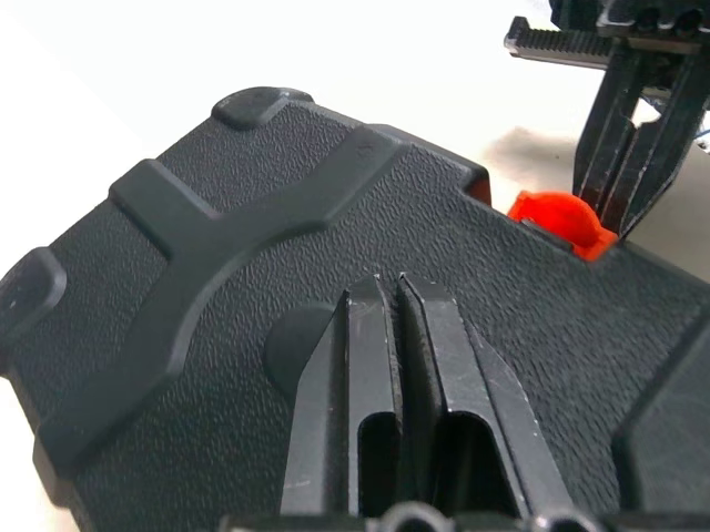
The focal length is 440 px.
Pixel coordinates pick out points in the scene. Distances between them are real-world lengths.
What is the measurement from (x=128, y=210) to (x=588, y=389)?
166 millimetres

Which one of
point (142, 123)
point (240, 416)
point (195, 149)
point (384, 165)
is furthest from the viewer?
point (142, 123)

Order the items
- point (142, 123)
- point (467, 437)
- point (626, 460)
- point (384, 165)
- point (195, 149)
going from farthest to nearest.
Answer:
point (142, 123), point (195, 149), point (384, 165), point (626, 460), point (467, 437)

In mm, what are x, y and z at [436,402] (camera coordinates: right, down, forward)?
(12, 19, 62)

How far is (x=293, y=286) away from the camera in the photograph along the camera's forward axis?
136 mm

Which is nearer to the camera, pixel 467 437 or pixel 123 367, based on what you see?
pixel 467 437

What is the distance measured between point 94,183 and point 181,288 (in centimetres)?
10.3

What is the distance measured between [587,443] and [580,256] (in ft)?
0.156

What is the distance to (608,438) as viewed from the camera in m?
0.096

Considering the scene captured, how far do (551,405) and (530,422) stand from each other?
47mm

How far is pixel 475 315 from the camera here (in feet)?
0.379

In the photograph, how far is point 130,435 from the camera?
4.86 inches

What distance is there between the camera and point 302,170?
0.159 metres

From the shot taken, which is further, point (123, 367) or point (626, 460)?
point (123, 367)

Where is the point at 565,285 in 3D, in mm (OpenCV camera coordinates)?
(55, 5, 113)

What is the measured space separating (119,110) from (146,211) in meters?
0.110

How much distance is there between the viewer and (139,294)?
15.1cm

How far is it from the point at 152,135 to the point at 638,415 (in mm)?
229

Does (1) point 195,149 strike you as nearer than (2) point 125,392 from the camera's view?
No

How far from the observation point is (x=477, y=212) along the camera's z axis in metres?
0.131

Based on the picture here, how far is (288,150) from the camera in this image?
0.165m

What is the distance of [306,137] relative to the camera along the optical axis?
0.166 metres

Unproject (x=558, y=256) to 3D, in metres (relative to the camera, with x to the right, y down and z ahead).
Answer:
(0.055, -0.003, 0.117)
